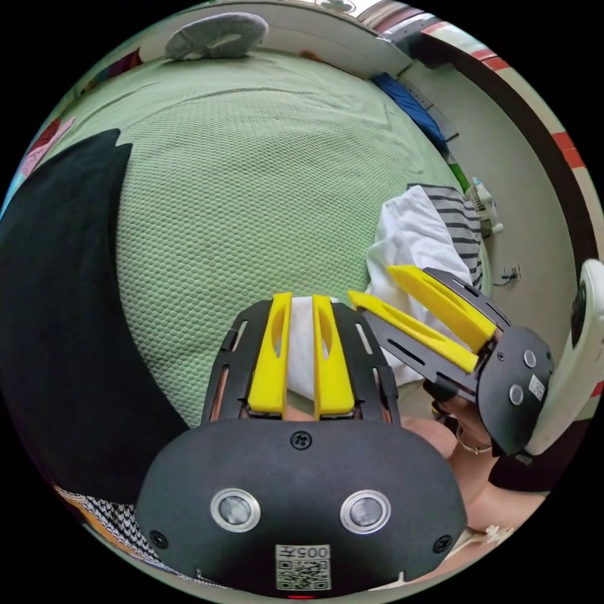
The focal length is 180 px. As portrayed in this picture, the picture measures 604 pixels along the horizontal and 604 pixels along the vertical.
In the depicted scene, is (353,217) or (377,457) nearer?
(377,457)

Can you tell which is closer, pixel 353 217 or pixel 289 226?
pixel 289 226

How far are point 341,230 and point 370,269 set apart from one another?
0.235 feet

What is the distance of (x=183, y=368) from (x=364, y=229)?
1.042 ft

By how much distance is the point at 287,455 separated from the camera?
4.3 centimetres

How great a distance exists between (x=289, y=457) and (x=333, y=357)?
0.159ft

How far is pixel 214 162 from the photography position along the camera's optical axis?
17.5 centimetres

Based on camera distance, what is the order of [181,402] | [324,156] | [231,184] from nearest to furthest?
1. [181,402]
2. [231,184]
3. [324,156]

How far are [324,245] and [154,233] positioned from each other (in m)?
0.215

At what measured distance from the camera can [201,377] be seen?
0.549ft

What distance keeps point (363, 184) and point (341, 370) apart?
0.340 m

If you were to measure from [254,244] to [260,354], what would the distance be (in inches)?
6.07

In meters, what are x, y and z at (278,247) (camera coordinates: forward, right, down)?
(0.207, -0.032, -0.071)

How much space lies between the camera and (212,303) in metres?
0.175

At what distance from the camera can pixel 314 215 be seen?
0.232 metres

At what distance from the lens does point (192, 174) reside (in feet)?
0.533

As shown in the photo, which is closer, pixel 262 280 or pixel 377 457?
pixel 377 457

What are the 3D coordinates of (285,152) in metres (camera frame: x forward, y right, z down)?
(0.217, -0.030, -0.241)

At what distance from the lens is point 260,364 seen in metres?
0.076

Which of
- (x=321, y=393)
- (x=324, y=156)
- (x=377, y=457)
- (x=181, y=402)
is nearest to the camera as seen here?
(x=377, y=457)

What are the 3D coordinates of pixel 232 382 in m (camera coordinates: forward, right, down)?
(0.068, -0.031, 0.033)

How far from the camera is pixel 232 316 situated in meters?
0.184

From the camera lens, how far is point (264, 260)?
0.200m
